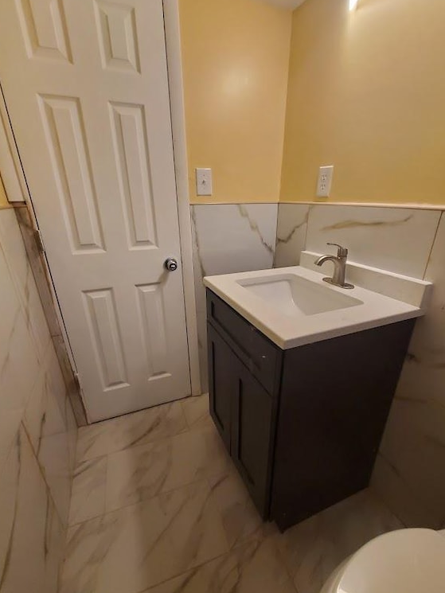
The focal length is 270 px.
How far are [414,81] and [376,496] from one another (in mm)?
1532

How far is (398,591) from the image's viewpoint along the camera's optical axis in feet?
1.65

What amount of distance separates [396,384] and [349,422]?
9.1 inches

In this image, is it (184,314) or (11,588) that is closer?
(11,588)

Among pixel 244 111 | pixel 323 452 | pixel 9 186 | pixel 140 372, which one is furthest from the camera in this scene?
pixel 140 372

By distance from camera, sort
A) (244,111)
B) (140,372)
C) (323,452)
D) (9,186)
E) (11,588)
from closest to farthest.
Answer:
1. (11,588)
2. (323,452)
3. (9,186)
4. (244,111)
5. (140,372)

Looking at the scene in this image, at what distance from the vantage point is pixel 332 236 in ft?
3.82

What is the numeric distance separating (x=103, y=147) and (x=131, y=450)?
1.42 m

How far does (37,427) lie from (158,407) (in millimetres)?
815

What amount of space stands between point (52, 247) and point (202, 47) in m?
1.08

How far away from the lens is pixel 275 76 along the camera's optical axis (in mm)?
1301

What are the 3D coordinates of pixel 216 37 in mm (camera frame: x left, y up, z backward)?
(22, 1114, -1179)

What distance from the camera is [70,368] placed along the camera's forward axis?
4.50ft

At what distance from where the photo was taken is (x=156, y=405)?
64.1 inches

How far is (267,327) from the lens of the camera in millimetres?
717

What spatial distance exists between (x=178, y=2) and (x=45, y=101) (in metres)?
0.66

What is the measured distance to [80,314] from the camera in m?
1.31

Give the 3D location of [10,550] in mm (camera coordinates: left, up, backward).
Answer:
(476, -574, -597)

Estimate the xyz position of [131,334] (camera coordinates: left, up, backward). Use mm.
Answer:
(489, -212, -1446)

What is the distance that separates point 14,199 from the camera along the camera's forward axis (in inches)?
42.0

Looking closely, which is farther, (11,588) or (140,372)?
(140,372)

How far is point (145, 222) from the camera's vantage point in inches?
50.4

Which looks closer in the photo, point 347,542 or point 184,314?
point 347,542
